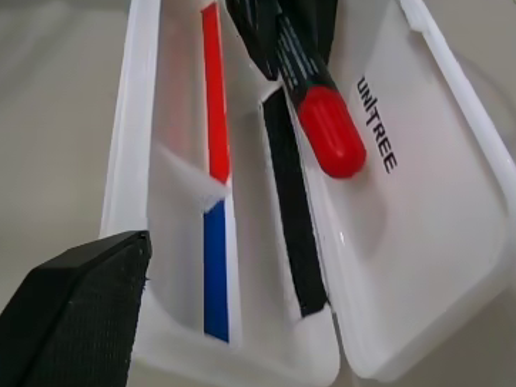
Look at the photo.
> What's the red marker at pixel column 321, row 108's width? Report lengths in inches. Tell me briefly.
I'd put it at 0.6 in.
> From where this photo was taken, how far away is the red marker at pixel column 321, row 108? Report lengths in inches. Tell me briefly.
The depth is 7.3 in.
